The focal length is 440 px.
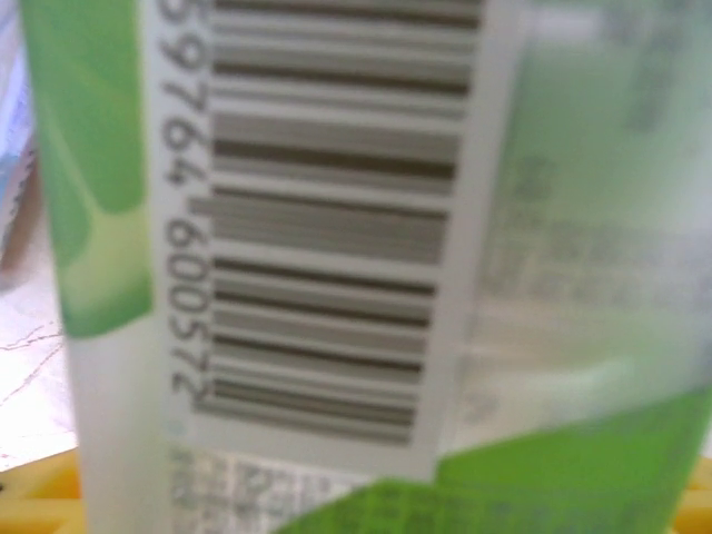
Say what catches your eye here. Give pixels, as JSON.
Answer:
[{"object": "green-labelled bottle", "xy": [335, 223]}]

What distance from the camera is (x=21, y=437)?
0.103 metres

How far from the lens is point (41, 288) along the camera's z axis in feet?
0.296

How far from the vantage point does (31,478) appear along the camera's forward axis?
0.064 m

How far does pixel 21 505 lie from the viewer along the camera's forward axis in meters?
0.058

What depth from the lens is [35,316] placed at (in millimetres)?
92

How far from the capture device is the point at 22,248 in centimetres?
8.7

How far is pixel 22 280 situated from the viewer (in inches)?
3.54

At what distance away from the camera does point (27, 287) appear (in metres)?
0.090
